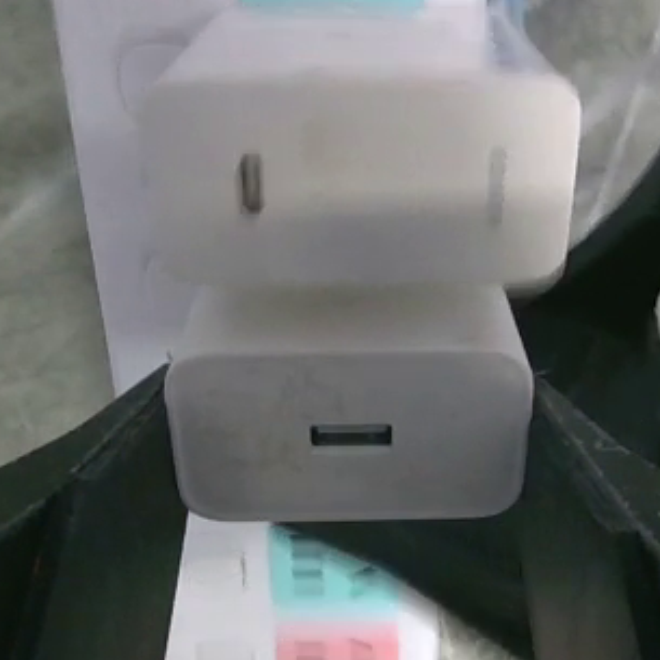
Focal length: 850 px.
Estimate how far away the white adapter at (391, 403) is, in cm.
12.2
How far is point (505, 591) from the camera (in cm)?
19.7
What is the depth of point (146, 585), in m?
0.111
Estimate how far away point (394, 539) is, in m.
0.200
